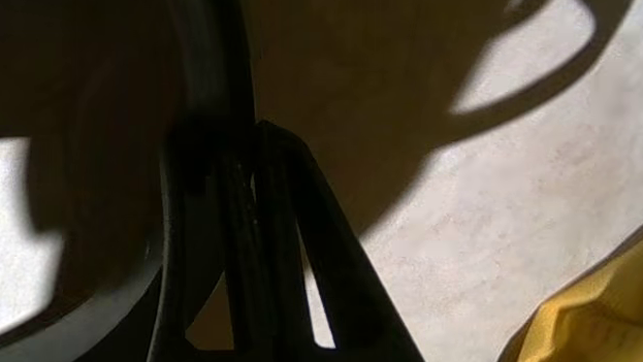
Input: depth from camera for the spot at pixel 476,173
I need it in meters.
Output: 0.196 meters from the camera.
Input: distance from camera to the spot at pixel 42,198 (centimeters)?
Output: 15.6 centimeters.
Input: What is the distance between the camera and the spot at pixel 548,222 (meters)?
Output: Maybe 0.221 meters.
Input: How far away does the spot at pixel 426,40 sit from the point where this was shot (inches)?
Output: It's roughly 6.2 inches from the lens.
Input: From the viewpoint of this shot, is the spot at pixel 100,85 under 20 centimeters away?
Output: Yes
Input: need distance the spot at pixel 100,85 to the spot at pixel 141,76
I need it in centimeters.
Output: About 0.9 centimeters.
